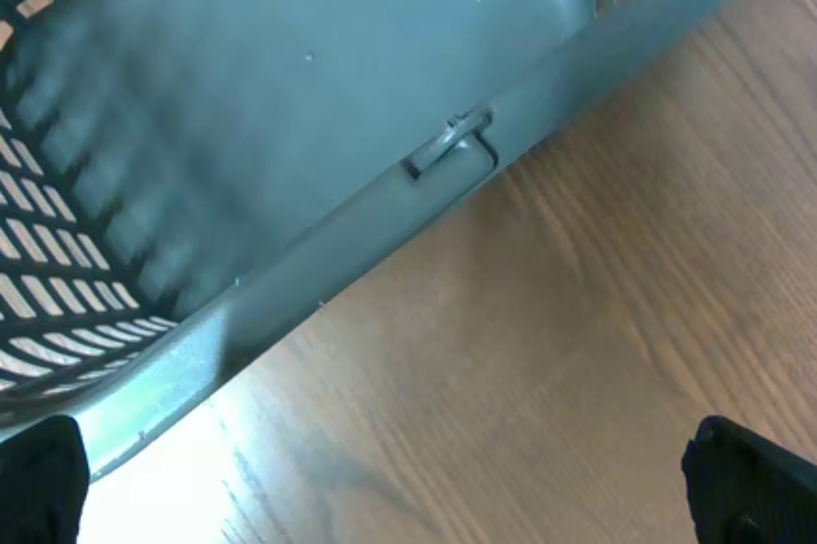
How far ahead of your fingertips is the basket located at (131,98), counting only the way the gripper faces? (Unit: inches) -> 14.0 inches
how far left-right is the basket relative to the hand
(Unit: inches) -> left: 6.9 inches
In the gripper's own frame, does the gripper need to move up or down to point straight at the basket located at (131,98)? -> down
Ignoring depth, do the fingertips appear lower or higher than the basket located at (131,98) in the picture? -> lower
